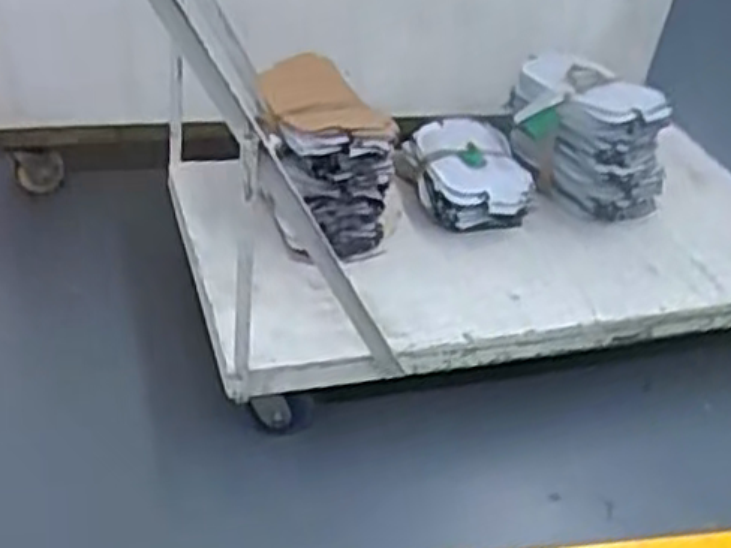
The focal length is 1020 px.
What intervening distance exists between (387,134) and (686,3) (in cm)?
72.1

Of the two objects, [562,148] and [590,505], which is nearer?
[590,505]

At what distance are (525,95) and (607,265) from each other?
0.314 meters

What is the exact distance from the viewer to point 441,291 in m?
1.564

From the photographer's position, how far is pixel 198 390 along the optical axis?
1595 millimetres

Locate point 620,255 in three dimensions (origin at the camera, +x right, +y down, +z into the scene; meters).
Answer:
(0.415, -0.030, 1.663)

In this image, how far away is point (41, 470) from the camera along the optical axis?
1.758 meters

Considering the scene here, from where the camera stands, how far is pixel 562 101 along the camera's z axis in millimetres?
1682

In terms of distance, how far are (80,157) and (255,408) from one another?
0.767 metres

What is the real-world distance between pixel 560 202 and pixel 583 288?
7.78 inches

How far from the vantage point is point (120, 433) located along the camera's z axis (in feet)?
5.594

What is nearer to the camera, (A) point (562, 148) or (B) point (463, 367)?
(B) point (463, 367)

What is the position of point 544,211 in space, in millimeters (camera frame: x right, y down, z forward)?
(304, -106, 1733)

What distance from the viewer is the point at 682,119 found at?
1930mm

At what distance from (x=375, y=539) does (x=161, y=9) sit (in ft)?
2.811

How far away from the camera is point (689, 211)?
5.735 feet

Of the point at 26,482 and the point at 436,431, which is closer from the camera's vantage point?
the point at 436,431

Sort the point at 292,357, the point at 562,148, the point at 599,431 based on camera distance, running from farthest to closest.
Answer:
the point at 562,148, the point at 599,431, the point at 292,357

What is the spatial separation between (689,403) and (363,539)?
1.793 feet

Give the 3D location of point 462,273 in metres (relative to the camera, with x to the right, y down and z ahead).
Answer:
(0.152, -0.001, 1.598)

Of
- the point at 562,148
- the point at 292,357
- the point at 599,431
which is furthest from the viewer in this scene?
the point at 562,148

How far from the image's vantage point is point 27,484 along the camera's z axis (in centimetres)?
176.6

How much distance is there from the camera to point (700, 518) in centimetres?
148.8
